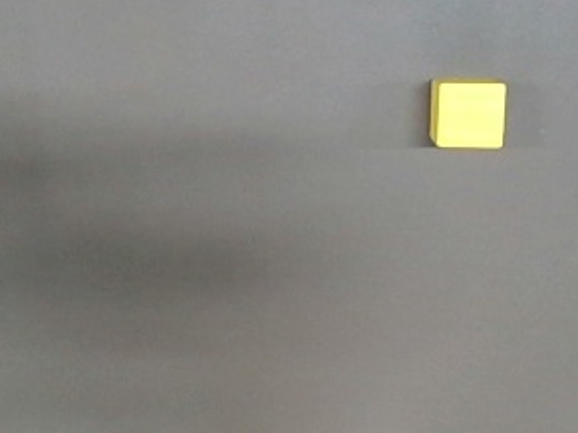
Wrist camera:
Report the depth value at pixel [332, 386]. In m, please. 0.680 metres.
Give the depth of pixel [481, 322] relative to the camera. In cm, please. 65.7 centimetres.
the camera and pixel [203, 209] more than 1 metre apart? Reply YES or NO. NO.
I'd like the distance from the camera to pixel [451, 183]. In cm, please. 63.0 centimetres.
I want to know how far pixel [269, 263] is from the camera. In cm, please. 65.7 centimetres.
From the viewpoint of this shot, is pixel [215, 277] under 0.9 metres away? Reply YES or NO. YES.
